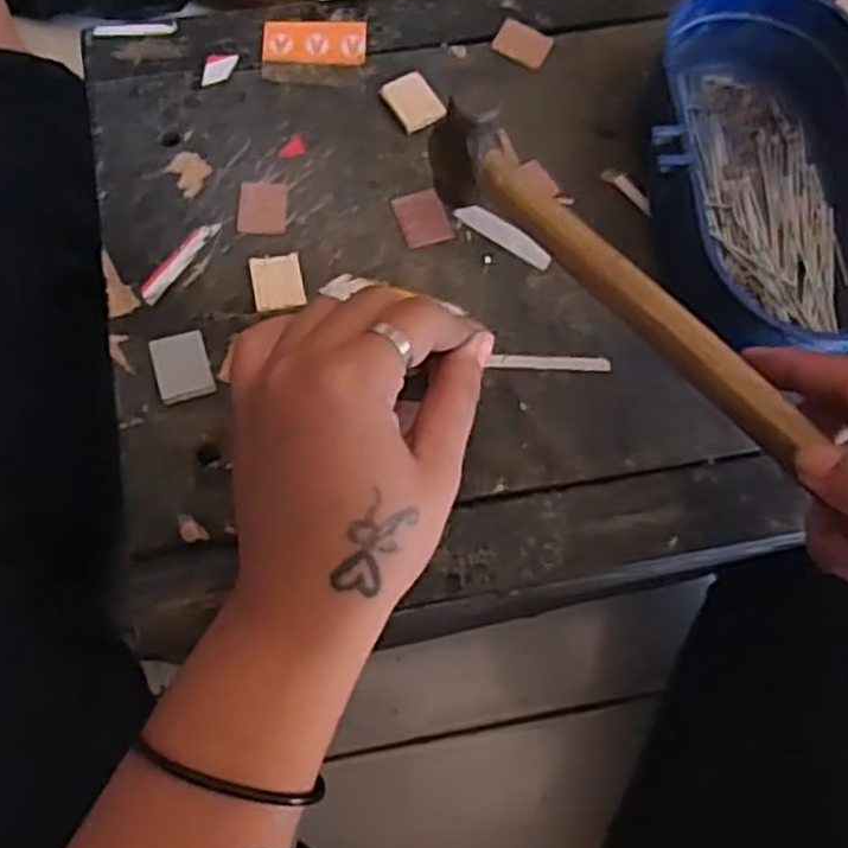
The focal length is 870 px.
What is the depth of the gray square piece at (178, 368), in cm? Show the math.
Edge pixels: (173, 335), (190, 400)
Actual span ≈ 2.5 cm
Span in pixels = sqrt((190 - 173)^2 + (400 - 335)^2) = 67 px
Distance from the camera = focal length * actual span / span in pixels = 870 * 2.5 / 67 = 32.5 cm
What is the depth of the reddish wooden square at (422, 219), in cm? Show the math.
Edge pixels: (414, 192), (431, 245)
Actual span ≈ 2.3 cm
Span in pixels = sqrt((431 - 414)^2 + (245 - 192)^2) = 56 px
Distance from the camera = focal length * actual span / span in pixels = 870 * 2.3 / 56 = 35.7 cm
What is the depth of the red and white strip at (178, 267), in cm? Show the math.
Edge pixels: (216, 223), (143, 302)
Actual span ≈ 4.3 cm
Span in pixels = sqrt((216 - 143)^2 + (302 - 223)^2) = 108 px
Distance from the camera = focal length * actual span / span in pixels = 870 * 4.3 / 108 = 34.6 cm
